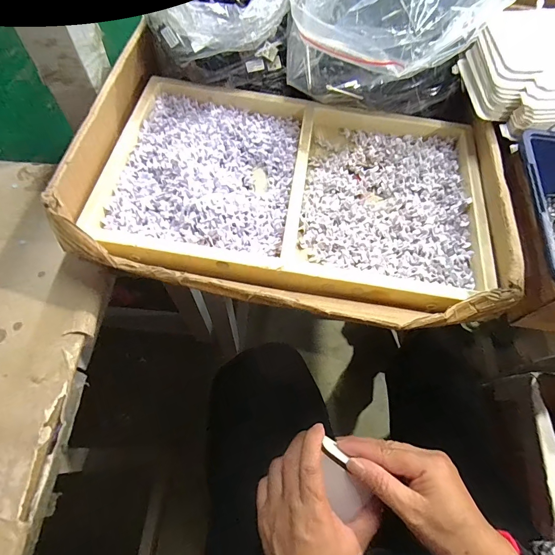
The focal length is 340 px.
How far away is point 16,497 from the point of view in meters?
0.210

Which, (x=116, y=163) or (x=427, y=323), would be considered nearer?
(x=427, y=323)

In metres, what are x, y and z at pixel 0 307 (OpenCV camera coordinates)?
(-0.211, 0.023, 0.261)

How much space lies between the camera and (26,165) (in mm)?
318

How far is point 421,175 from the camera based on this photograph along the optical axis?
316mm

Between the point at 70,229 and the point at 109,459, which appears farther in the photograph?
the point at 109,459

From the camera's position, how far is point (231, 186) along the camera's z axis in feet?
0.969

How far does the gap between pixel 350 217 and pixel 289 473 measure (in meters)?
0.230

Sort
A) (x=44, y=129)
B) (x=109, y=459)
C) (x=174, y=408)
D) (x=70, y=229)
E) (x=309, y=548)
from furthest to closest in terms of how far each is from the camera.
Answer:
(x=174, y=408)
(x=109, y=459)
(x=44, y=129)
(x=309, y=548)
(x=70, y=229)

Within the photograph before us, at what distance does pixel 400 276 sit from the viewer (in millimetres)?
275

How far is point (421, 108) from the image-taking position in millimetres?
339

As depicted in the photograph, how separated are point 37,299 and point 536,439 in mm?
759

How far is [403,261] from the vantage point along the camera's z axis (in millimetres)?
281

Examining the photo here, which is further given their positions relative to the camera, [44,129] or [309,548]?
[44,129]

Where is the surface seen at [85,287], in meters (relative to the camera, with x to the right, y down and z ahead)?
(-0.151, 0.008, 0.270)

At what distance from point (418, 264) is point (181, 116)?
257 millimetres

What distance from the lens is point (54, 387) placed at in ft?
0.781

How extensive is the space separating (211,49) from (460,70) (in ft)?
0.726

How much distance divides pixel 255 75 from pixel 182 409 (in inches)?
35.42

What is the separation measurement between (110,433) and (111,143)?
2.652 ft

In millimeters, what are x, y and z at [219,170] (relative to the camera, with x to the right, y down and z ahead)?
(-50, -92, 296)

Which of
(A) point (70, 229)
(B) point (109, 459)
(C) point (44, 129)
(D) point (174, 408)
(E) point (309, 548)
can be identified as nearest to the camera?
(A) point (70, 229)

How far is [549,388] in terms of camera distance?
81.5cm
